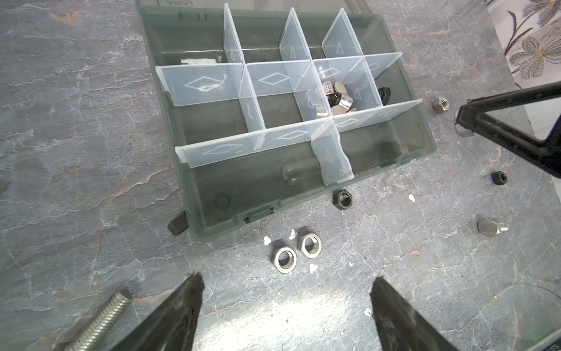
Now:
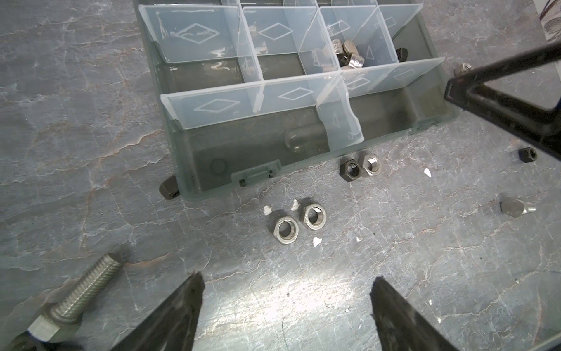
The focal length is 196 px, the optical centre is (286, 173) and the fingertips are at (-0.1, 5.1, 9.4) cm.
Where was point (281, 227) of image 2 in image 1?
[280, 256]
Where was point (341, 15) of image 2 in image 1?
[332, 62]
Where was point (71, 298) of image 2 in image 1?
[84, 336]
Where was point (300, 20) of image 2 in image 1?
[296, 70]
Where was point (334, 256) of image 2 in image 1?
[329, 281]
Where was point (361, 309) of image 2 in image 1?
[355, 331]
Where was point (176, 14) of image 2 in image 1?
[187, 71]
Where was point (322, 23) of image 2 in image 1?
[315, 71]
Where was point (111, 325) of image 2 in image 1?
out of view
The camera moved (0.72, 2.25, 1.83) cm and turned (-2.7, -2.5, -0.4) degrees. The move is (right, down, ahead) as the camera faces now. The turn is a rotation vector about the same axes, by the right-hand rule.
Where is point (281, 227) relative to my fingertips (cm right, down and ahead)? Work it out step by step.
Match in image 1: (280, 256)
Lens distortion: small, but non-square pixels can throw off triangulation
Depth ≈ 19.3 cm
Right of the camera ≈ -0.5 cm
Down from the camera ≈ 5.0 cm
Offset = (right, down, depth) - fingertips = (-0.5, 5.0, 19.3) - (-0.1, 5.1, 9.4) = (-0.4, -0.1, 9.9) cm
Is that point where the fingertips would close? no
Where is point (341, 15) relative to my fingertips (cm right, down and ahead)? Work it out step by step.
Match in image 1: (332, 62)
Lens distortion: small
Corrected for the turn = (332, 62) rotated by (2.7, 2.5, 0.4) degrees = (343, 48)
Shift in y = 48 - 15 = 33 px
Pixels from centre = 48 - 173 = -125 px
Depth = (focal length · move down - pixels from centre · move ahead) / shift = (196 · 2.25 - (-125) · 1.83) / 33 = (441 - (-228.75)) / 33 = 669.75 / 33 = 20.3 cm
Right of the camera ≈ 5.7 cm
Down from the camera ≈ -15.3 cm
Offset = (right, down, depth) - fingertips = (5.7, -15.3, 20.3) - (-0.1, 5.1, 9.4) = (5.8, -20.4, 10.9) cm
Is that point where the fingertips would close? no
